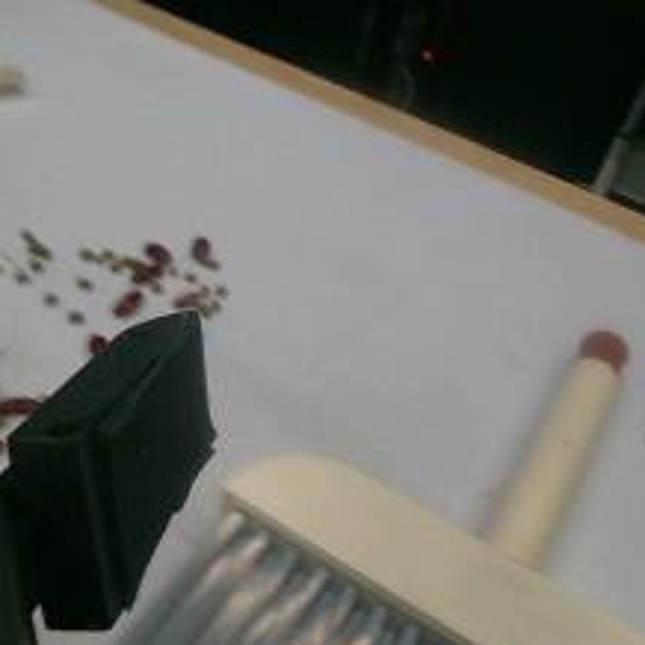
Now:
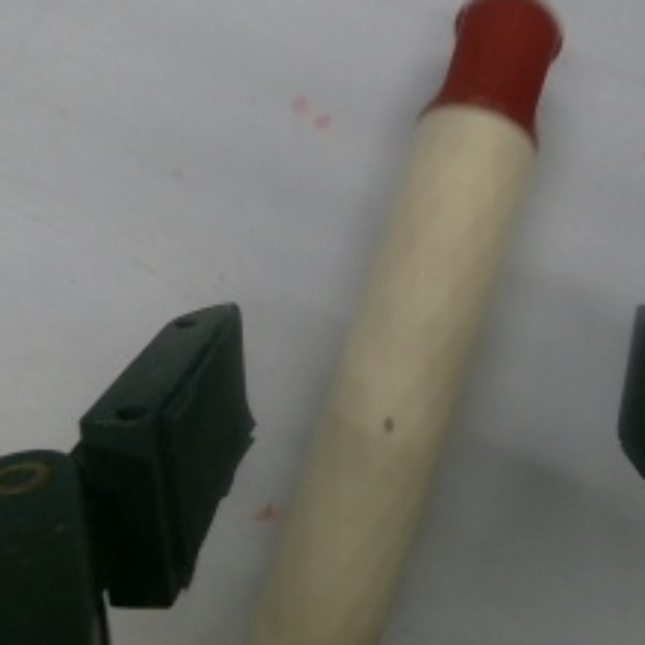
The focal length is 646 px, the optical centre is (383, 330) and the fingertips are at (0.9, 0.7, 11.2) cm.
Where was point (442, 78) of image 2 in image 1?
[578, 351]
